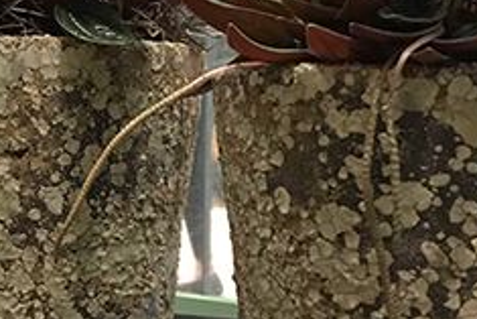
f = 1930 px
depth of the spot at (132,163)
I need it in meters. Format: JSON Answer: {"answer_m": 0.94}
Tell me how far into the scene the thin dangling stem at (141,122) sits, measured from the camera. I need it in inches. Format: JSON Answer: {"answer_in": 32}
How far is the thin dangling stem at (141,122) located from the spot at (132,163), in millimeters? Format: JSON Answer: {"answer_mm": 121}
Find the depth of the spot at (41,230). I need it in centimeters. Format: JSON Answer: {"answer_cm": 93}
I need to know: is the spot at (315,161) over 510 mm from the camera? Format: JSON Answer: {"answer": true}
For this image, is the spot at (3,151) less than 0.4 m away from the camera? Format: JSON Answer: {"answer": false}
